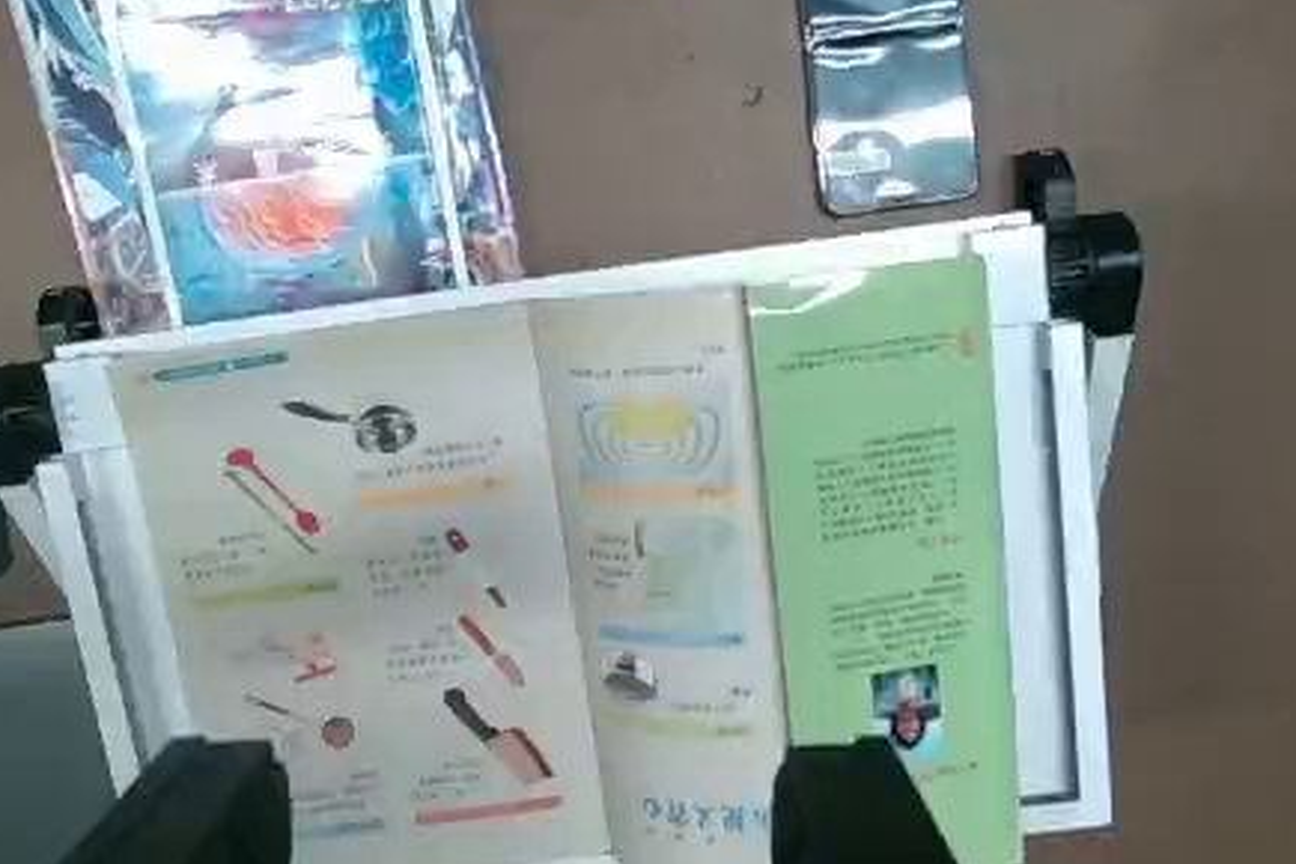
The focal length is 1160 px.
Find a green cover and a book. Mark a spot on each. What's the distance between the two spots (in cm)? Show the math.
Green cover: at (868, 356), depth: about 40.5 cm
Book: at (528, 570), depth: about 46.4 cm
Gap across the image: about 14.9 cm
Depth gap = 46.4 - 40.5 = 5.9 cm
Total distance = sqrt(gap across the image^2 + depth gap^2) = sqrt(14.9^2 + 5.9^2) = 16.0 cm
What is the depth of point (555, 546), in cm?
46.1
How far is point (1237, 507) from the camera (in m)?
0.583
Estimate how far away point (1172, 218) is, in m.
0.556
